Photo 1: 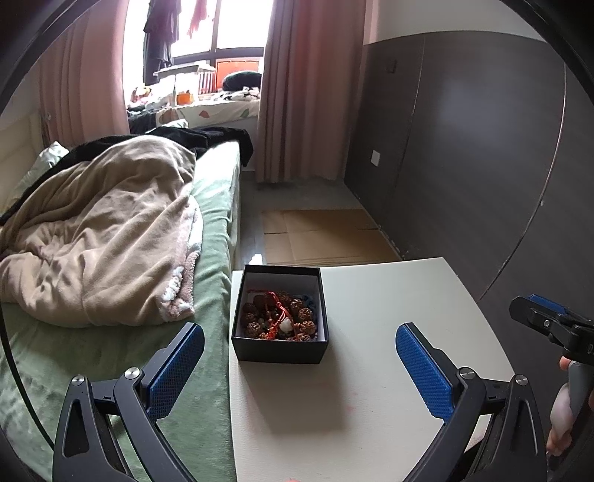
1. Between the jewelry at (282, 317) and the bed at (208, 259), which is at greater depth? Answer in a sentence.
Between the bed at (208, 259) and the jewelry at (282, 317), the one that lies farther from the camera is the bed.
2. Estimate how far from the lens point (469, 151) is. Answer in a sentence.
Point (469, 151) is at a depth of 60 centimetres.
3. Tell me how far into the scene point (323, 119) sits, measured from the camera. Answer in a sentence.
Relative to the camera, point (323, 119) sits at a depth of 136 centimetres.
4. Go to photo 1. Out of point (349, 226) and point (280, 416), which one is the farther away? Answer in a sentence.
Between point (349, 226) and point (280, 416), the greater distance from the camera belongs to point (349, 226).
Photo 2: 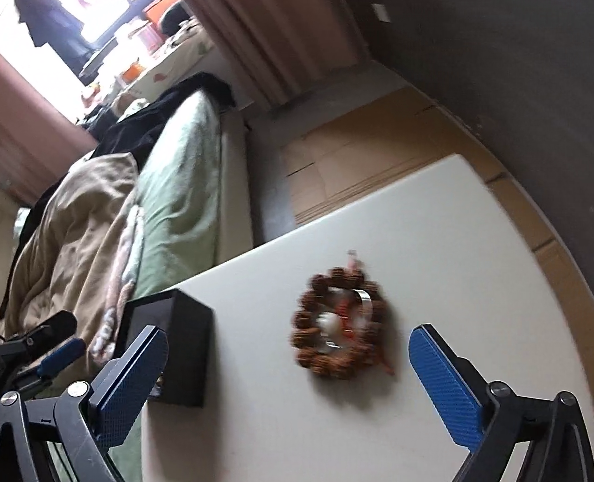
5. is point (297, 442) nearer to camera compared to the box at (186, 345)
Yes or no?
Yes
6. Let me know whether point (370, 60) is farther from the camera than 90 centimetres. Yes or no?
Yes
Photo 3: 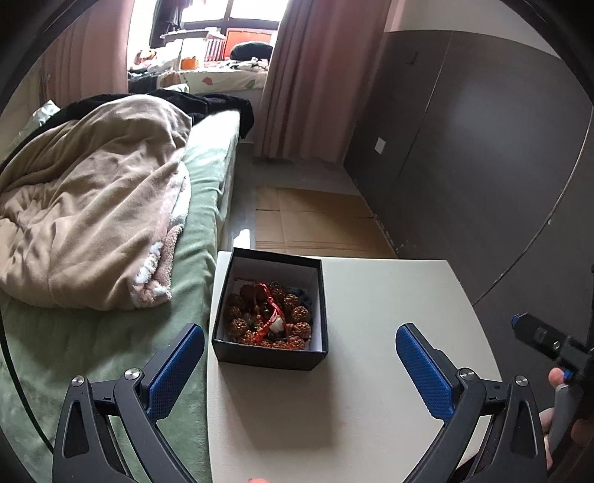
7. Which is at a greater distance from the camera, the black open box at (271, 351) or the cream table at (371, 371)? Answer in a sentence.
In this photo, of the black open box at (271, 351) and the cream table at (371, 371), the more distant one is the cream table.
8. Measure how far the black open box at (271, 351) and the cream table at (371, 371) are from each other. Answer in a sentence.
Measured in 3D, the distance from the black open box at (271, 351) to the cream table at (371, 371) is 14 centimetres.
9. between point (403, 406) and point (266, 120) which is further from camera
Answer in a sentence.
Of point (403, 406) and point (266, 120), the more remote from the camera is point (266, 120).
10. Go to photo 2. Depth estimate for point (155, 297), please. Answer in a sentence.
The camera sees point (155, 297) at a depth of 29 centimetres.
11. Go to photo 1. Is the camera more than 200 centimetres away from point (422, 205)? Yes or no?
No
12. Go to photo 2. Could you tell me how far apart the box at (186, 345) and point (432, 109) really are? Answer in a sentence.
A straight line from the box at (186, 345) to point (432, 109) would be 114 centimetres long.
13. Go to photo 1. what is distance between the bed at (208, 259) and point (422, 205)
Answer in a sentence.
In the real scene, the bed at (208, 259) and point (422, 205) are separated by 94 centimetres, point to point.
